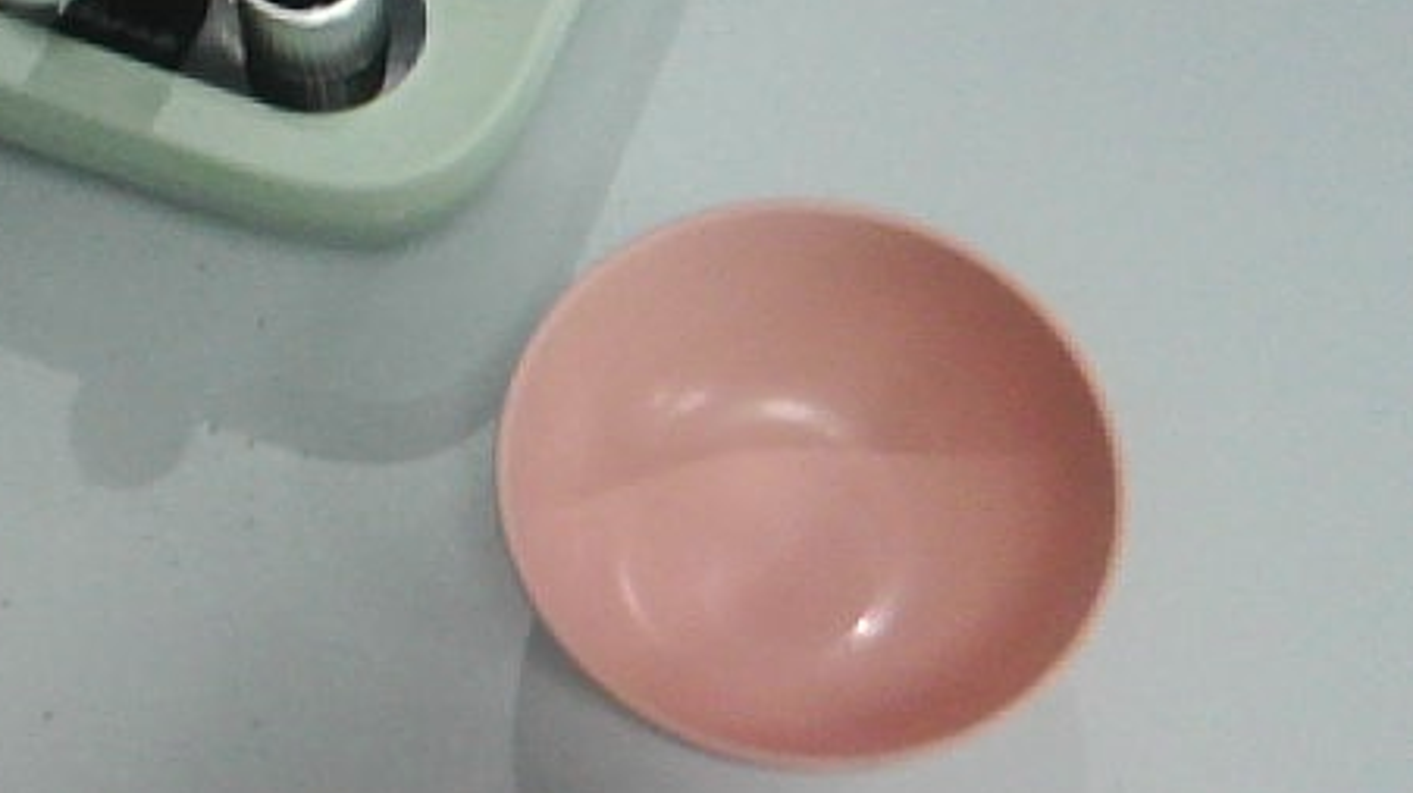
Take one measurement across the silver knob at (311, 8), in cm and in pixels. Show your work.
Physical span ≈ 3.2 cm
Edge pixels: (241, 16), (384, 0)
Apparent span = √((384 - 241)² + (16 - 0)²) = 144 px
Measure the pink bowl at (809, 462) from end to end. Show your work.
Physical span ≈ 13.6 cm
Edge pixels: (520, 577), (1091, 387)
Apparent span = √((1091 - 520)² + (577 - 387)²) = 602 px
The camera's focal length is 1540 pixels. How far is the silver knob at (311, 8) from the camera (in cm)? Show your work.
Depth = focal length × physical span / apparent span = 1540 × 3.2 / 144 = 34.2 cm
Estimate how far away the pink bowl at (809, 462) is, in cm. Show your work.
Depth = focal length × physical span / apparent span = 1540 × 13.6 / 602 = 34.8 cm
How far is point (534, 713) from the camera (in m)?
0.369
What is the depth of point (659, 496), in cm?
36.9
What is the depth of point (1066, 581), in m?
0.335
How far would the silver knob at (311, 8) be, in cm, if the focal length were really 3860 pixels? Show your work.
Depth = focal length × physical span / apparent span = 3860 × 3.2 / 144 = 85.8 cm
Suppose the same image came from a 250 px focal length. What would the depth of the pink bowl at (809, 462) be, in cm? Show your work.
Depth = focal length × physical span / apparent span = 250 × 13.6 / 602 = 5.6 cm
